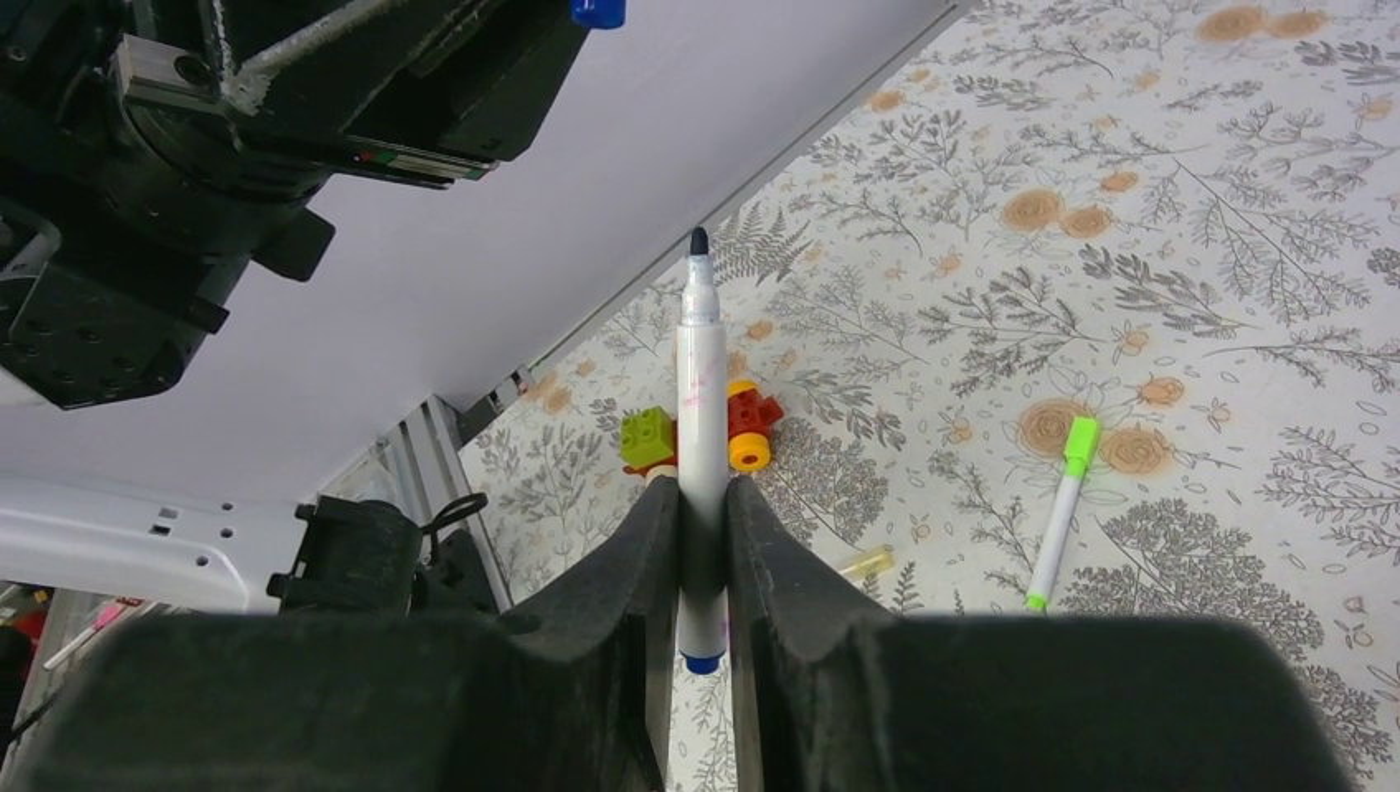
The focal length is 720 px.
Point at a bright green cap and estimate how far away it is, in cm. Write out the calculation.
Pixel: (1082, 444)
Opposite edges: (1071, 475), (1090, 417)
Span in the image = √((1090 − 1071)² + (475 − 417)²) = 61 px
Real span ≈ 3.3 cm
Distance = focal length × real span ÷ span in the image = 720 × 3.3 ÷ 61 = 39.0 cm
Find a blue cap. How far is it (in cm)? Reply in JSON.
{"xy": [707, 664], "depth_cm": 13.7}
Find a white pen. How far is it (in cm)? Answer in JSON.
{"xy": [702, 363], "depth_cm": 12.9}
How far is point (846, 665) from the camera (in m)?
0.04
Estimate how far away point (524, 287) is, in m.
0.73
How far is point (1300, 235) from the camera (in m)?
0.39
